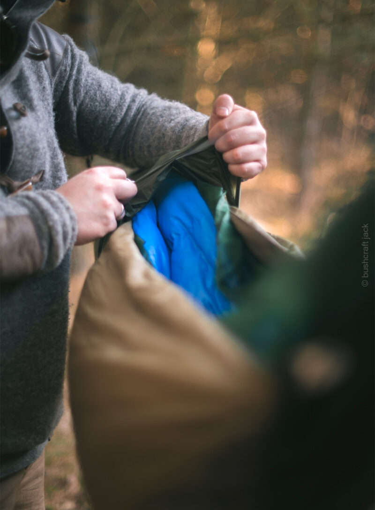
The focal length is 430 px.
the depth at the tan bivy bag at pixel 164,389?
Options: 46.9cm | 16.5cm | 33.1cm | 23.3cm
46.9cm
